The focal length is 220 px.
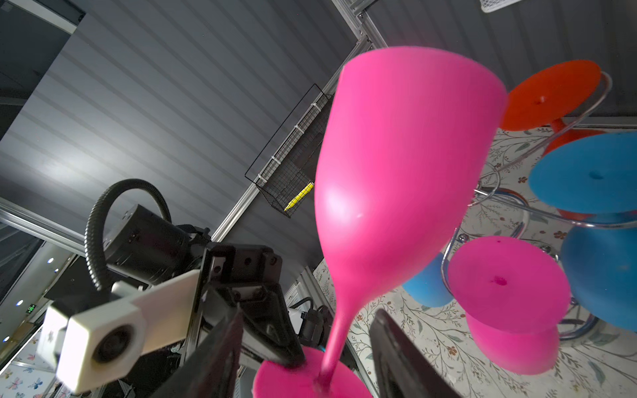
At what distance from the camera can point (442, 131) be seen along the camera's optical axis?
0.08 meters

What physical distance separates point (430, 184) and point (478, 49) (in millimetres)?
683

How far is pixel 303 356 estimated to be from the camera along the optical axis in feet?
0.46

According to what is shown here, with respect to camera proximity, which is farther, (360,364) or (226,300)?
(360,364)

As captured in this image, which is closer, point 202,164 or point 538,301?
point 538,301

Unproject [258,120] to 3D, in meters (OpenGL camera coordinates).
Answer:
(-0.162, 0.226, -0.719)

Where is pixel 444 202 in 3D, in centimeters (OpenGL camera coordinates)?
(5.3, -0.3, -8.7)

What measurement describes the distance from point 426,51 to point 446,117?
0.076ft

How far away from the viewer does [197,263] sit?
22.7 centimetres

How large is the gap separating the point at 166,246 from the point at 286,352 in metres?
0.16

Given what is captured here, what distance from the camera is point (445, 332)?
0.46 meters

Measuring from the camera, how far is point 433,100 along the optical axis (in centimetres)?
8.1

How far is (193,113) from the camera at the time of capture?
658 millimetres

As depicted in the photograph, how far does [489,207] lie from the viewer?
530 mm

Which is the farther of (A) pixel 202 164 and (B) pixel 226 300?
(A) pixel 202 164

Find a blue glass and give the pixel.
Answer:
[586,176]

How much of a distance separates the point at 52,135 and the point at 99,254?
69.8cm

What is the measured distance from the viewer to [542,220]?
1.457ft
